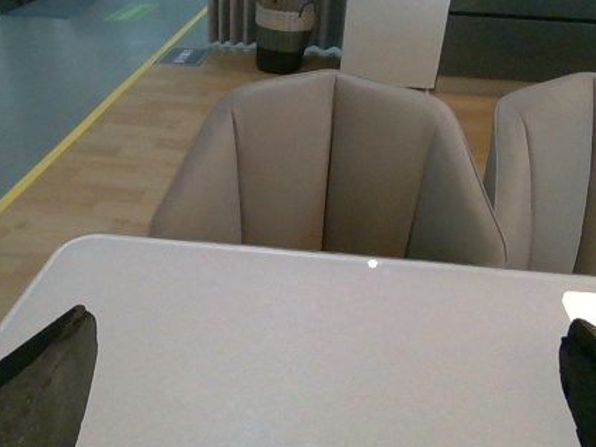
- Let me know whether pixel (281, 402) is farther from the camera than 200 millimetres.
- yes
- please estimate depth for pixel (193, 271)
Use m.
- Roughly 0.71 metres.
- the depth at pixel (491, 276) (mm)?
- Approximately 727 millimetres.
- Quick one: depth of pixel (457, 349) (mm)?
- About 604 millimetres from the camera.
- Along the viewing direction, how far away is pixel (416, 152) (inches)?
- Approximately 31 inches.
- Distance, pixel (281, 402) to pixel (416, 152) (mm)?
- About 413 millimetres, straight-line.
